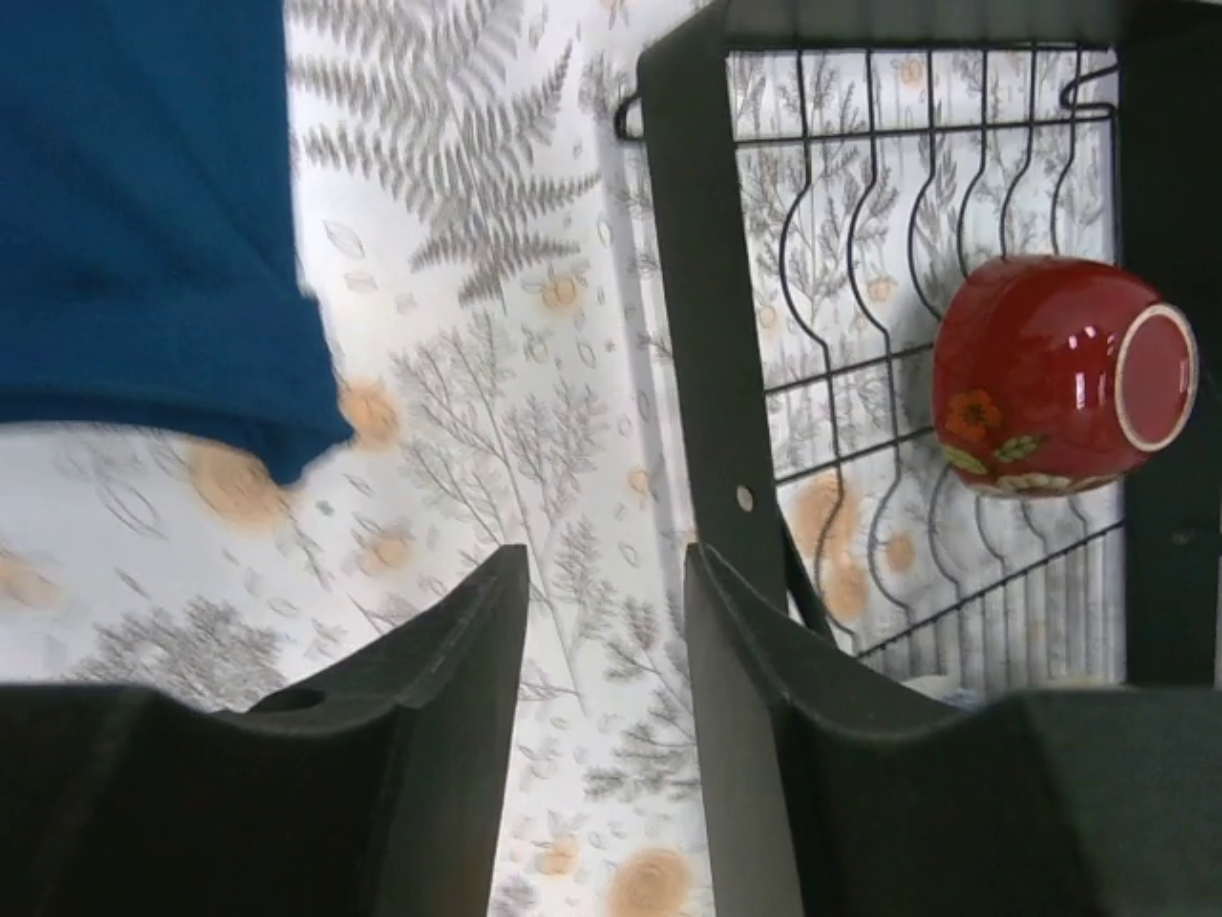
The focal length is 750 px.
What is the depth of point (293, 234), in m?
0.223
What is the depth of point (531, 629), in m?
0.278
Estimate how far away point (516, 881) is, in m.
0.288
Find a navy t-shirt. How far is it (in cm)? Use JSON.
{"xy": [155, 310], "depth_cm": 20.6}
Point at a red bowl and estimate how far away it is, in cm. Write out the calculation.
Pixel: (1062, 358)
Endpoints: (1065, 258), (1065, 491)
Size in the image = 491 - 258 = 233 px
Actual size ~ 9.9 cm
Distance = focal length * actual size / size in the image = 750 * 9.9 / 233 = 31.9 cm
